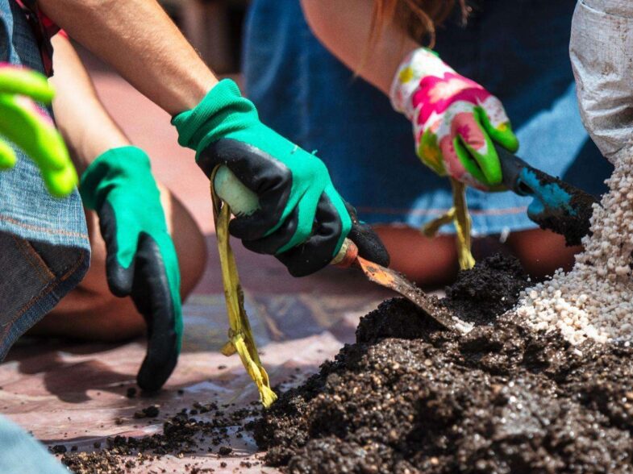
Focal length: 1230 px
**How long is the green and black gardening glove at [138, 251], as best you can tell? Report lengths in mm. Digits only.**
233

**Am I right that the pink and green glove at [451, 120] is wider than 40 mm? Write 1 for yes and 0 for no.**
1

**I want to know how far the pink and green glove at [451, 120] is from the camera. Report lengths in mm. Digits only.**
1212

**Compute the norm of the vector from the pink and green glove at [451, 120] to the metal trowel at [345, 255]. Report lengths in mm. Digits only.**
222

